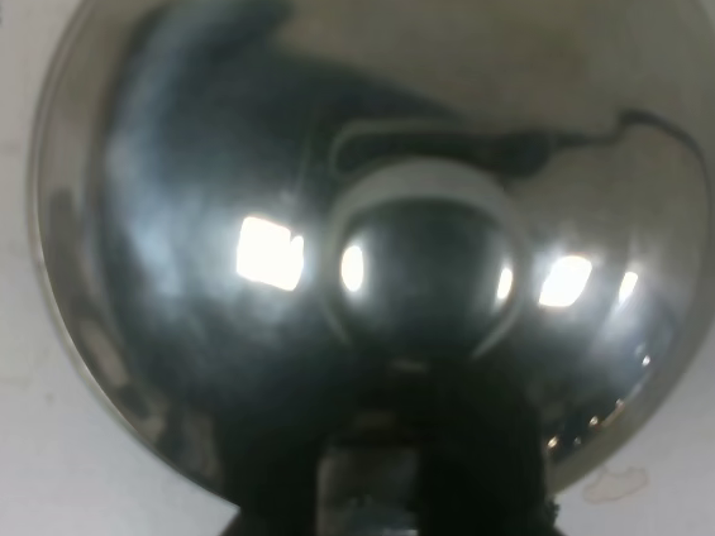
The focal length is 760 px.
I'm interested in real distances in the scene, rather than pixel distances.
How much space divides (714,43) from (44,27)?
0.531ft

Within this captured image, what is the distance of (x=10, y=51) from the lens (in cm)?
18.3

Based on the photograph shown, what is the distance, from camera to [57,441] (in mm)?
187

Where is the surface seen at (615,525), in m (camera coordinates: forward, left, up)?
(0.193, -0.064, -0.064)

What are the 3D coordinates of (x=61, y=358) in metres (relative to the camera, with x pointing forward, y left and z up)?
(0.186, 0.072, -0.022)

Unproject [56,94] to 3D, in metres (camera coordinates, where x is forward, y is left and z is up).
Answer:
(0.181, 0.071, 0.041)

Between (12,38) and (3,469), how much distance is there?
105 millimetres

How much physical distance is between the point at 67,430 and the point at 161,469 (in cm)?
2.5

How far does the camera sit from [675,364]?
0.194 metres

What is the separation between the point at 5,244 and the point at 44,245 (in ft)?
0.033

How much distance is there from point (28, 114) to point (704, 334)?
0.174 metres

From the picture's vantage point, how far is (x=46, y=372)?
0.186m

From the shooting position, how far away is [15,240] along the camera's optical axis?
18.4cm

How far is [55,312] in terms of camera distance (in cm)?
18.5

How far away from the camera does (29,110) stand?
0.600 feet

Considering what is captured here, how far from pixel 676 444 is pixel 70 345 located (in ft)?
0.497

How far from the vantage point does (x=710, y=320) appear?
195 millimetres

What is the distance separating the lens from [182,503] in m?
0.188
